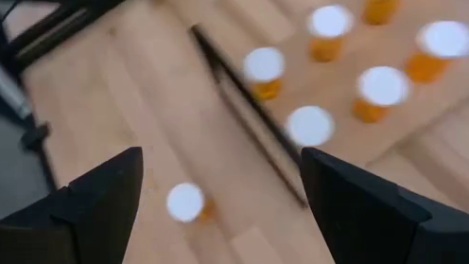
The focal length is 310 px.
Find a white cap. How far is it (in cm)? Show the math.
Pixel: (310, 124)
Edges: (286, 126), (334, 126)
Size in pixels = 334 - 286 = 48 px
Real size ≈ 4.8 cm
Distance = focal length * real size / size in pixels = 310 * 4.8 / 48 = 31.0 cm
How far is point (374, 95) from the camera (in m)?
0.320
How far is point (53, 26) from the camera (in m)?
0.645
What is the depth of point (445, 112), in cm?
36.1
